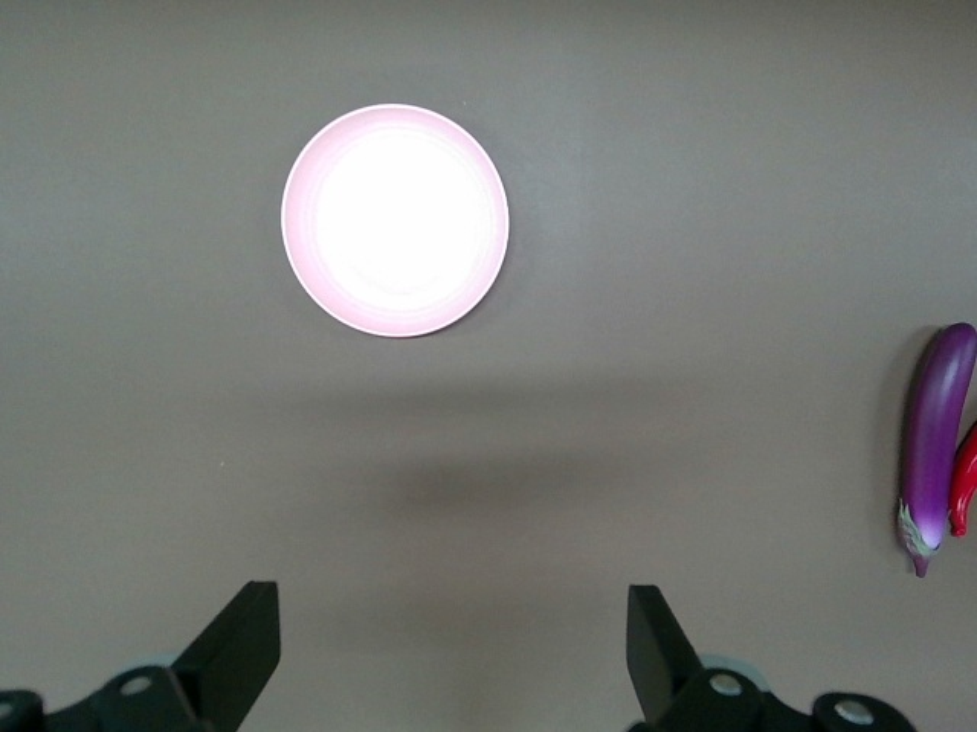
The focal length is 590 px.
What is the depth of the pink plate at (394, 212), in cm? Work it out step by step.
Physical size ≈ 19.7 cm
Edge pixels: (313, 138), (477, 302)
Apparent size = √((477 - 313)² + (302 - 138)²) = 232 px
Depth = focal length × physical size / apparent size = 590 × 19.7 / 232 = 50.1 cm
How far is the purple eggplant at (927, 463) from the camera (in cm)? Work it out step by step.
Physical size ≈ 22.5 cm
Edge pixels: (911, 555), (952, 326)
Apparent size = √((952 - 911)² + (555 - 326)²) = 233 px
Depth = focal length × physical size / apparent size = 590 × 22.5 / 233 = 57.0 cm
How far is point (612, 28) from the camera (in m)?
0.51
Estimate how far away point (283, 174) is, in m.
0.53
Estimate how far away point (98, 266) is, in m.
0.54
